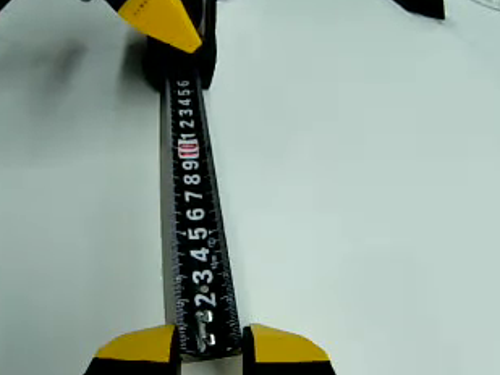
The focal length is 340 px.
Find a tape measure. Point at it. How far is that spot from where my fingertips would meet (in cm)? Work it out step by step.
Where the fingertips would meet: pixel (224, 315), depth ≈ 12.5 cm
Tape measure: pixel (206, 320), depth ≈ 11.2 cm
Ahead = object depth - fingertip depth = 11.2 - 12.5 = -1.3 cm
Right of the fingertips ≈ -0.7 cm
Down from the fingertips ≈ -0.4 cm
Total distance = √(ahead² + right² + down²) = √((-1.3)² + (-0.7)² + (-0.4)²) = 1.5 cm
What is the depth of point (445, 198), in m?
0.180
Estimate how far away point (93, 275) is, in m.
0.142
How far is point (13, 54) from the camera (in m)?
0.270
